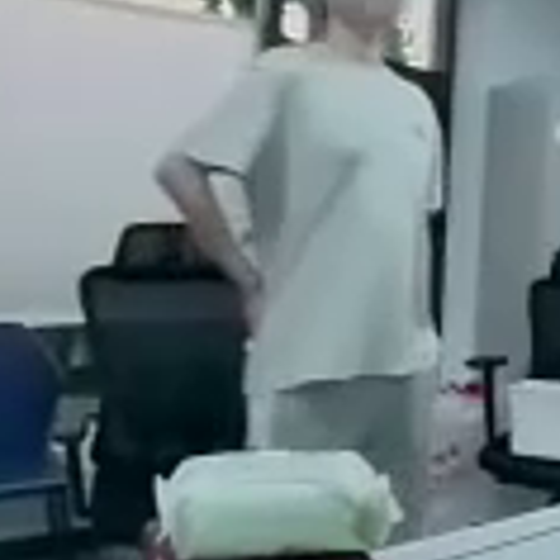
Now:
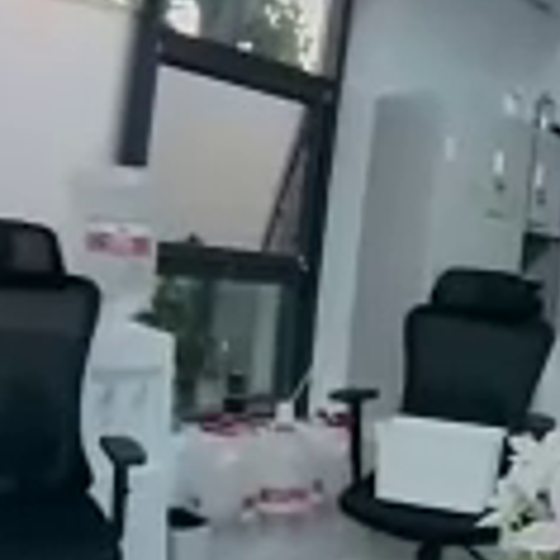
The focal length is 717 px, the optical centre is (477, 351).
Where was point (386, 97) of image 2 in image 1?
[496, 85]
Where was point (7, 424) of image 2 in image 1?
[186, 401]
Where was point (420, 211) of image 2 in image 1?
[535, 189]
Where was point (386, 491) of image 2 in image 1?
[522, 448]
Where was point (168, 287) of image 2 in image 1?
hidden
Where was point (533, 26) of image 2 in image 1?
out of view
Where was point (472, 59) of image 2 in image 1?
out of view
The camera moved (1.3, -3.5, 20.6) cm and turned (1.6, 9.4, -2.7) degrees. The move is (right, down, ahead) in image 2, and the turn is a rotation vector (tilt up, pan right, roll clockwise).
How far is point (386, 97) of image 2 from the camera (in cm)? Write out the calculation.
In image 1: (496, 85)
Lens distortion: too large to triangulate
Depth by eye ~ 289.6 cm
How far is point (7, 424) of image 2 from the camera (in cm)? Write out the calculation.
In image 1: (186, 401)
Lens distortion: too large to triangulate
Depth by eye ~ 159.2 cm
